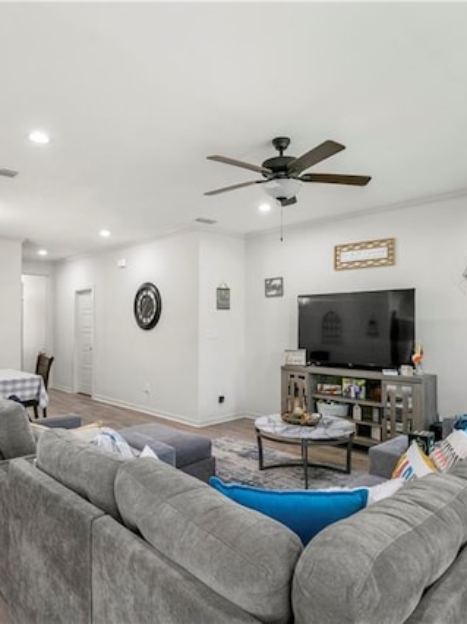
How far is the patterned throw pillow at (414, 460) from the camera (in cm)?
194.3
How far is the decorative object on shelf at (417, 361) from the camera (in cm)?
445.3
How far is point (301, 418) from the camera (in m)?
3.797
